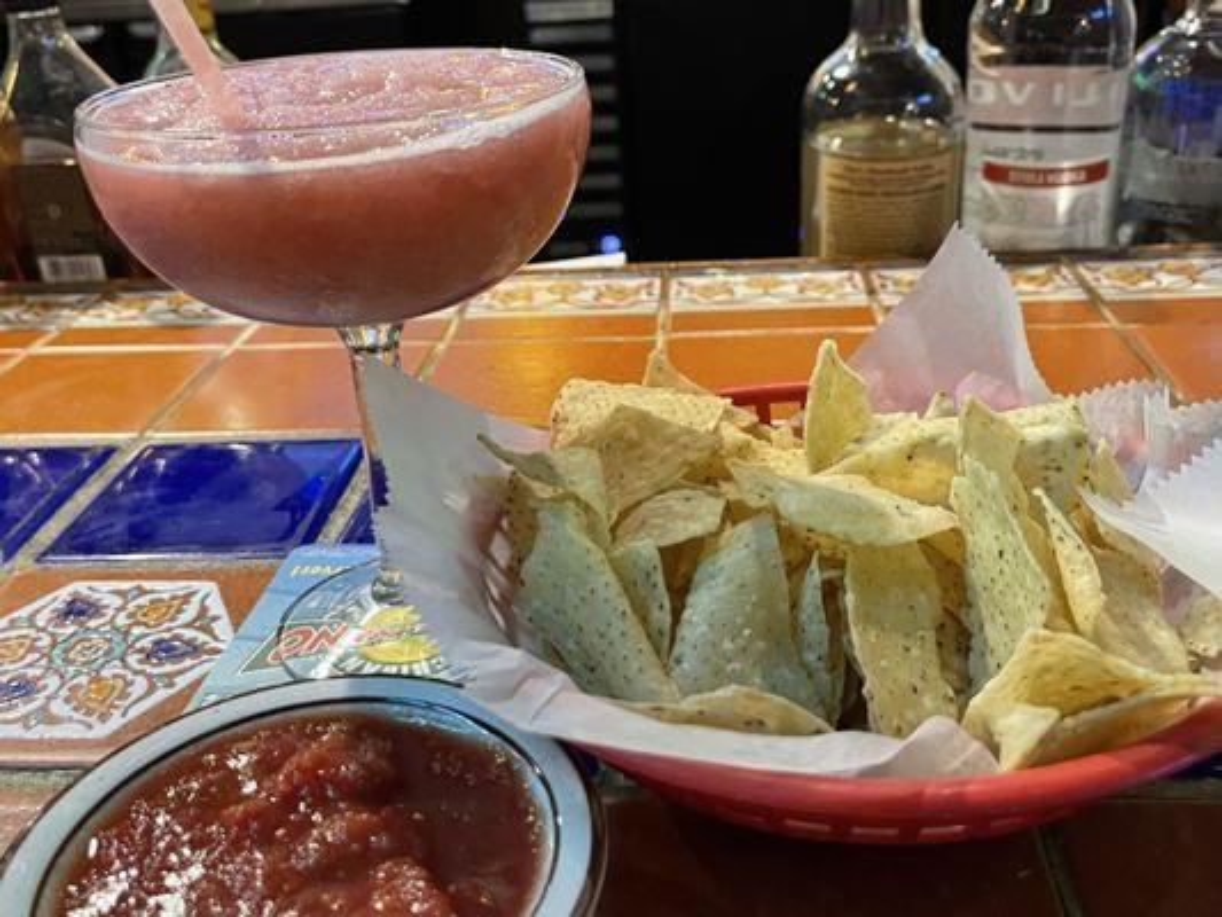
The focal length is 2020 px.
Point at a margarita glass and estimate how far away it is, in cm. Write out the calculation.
Pixel: (342, 200)
Endpoints: (108, 218), (576, 177)
Apparent size = √((576 - 108)² + (218 - 177)²) = 470 px
Actual size ≈ 10.8 cm
Depth = focal length · actual size / apparent size = 2020 · 10.8 / 470 = 46.4 cm
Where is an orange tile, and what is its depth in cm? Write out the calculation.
Pixel: (276, 393)
Endpoints: (161, 427), (423, 356)
Apparent size = √((423 - 161)² + (427 - 356)²) = 271 px
Actual size ≈ 8.7 cm
Depth = focal length · actual size / apparent size = 2020 · 8.7 / 271 = 64.8 cm
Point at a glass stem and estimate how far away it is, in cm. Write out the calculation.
Pixel: (372, 455)
Endpoints: (367, 326), (384, 601)
Apparent size = √((384 - 367)² + (601 - 326)²) = 276 px
Actual size ≈ 7.0 cm
Depth = focal length · actual size / apparent size = 2020 · 7.0 / 276 = 51.2 cm
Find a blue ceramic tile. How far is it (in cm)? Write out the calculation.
Pixel: (214, 500)
Endpoints: (49, 549), (354, 471)
Apparent size = √((354 - 49)² + (549 - 471)²) = 315 px
Actual size ≈ 8.9 cm
Depth = focal length · actual size / apparent size = 2020 · 8.9 / 315 = 57.1 cm
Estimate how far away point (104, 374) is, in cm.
67.5
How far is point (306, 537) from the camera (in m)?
0.55
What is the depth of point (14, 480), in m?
0.59
